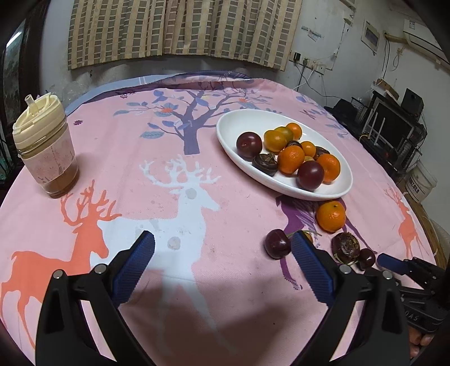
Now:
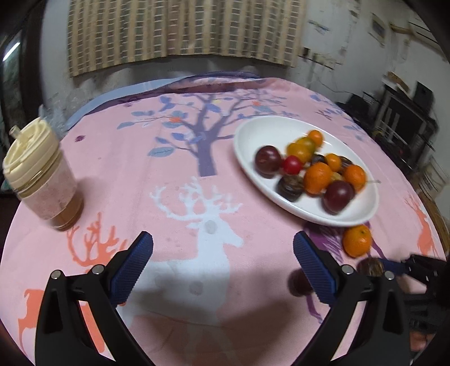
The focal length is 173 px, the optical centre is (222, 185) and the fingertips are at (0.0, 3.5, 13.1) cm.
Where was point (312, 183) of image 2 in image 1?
[285, 161]
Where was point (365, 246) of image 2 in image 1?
[338, 220]
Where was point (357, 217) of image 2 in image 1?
[330, 193]
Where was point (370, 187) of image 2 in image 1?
[345, 173]
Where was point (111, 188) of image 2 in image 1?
[105, 161]
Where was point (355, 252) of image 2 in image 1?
[329, 226]
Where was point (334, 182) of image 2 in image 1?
[306, 162]
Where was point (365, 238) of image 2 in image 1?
[337, 211]
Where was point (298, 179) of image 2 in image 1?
[272, 157]
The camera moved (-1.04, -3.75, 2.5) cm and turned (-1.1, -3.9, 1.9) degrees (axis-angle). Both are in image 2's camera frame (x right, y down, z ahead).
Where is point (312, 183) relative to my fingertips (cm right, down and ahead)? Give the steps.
Same point in image 1: (285, 161)
Lens distortion: large, but it mostly cancels out here
Corrected for the turn = (285, 161) rotated by (1.1, 3.9, -1.9) degrees = (298, 155)
Shift in y = 155 - 183 = -28 px
Pixels from centre = 155 - 185 = -30 px
Depth = (focal length * move down - pixels from centre * move ahead) / shift = (173 * (-3.75) - (-30) * 2.5) / (-28) = (-648.75 - (-75)) / (-28) = -573.75 / (-28) = 20.5 cm
Right of the camera ~ 11.7 cm
Down from the camera ~ -0.3 cm
Offset = (right, down, depth) - fingertips = (11.7, -0.3, 20.5) - (0.0, 3.5, 13.1) = (11.7, -3.8, 7.4) cm
Would closing now pinch that exact spot? no
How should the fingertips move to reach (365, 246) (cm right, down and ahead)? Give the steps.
Same point in image 1: (338, 220)
Lens distortion: too large to triangulate
Depth by eye ~ 14.3 cm
Right of the camera ~ 17.0 cm
Down from the camera ~ 7.2 cm
Offset = (right, down, depth) - fingertips = (17.0, 7.2, 14.3) - (0.0, 3.5, 13.1) = (17.0, 3.7, 1.2) cm
Would closing now pinch that exact spot? no
